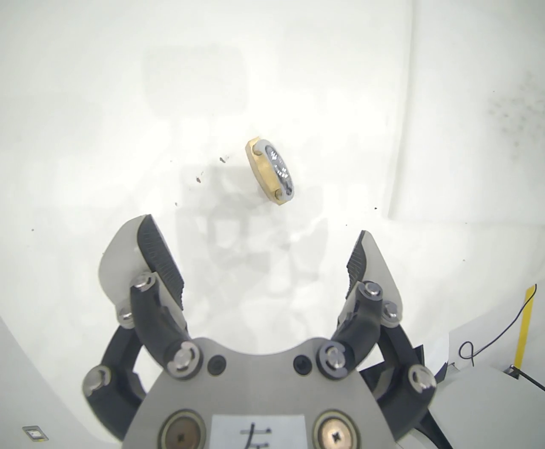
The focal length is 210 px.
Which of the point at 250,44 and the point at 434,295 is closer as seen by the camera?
the point at 250,44

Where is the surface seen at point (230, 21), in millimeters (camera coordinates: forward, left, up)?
(135, 25, 144)

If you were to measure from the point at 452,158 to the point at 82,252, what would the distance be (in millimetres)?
330

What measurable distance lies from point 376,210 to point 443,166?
0.076 meters

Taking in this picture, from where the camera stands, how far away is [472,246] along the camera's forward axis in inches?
8.19

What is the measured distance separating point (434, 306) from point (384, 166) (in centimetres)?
17.4

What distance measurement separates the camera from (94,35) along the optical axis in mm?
125

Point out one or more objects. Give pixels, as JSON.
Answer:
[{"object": "lock", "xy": [269, 176]}]

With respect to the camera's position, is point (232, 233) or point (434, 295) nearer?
point (232, 233)

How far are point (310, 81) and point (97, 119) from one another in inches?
6.21

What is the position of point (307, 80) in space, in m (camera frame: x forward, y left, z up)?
(0.150, -0.032, 0.109)

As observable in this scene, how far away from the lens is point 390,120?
0.165 m

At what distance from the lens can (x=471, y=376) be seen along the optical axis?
31.2cm

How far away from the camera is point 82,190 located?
0.478ft

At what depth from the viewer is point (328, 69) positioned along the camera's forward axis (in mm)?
150

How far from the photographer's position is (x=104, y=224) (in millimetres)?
153

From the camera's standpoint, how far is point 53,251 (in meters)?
0.152

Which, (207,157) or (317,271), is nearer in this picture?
(207,157)
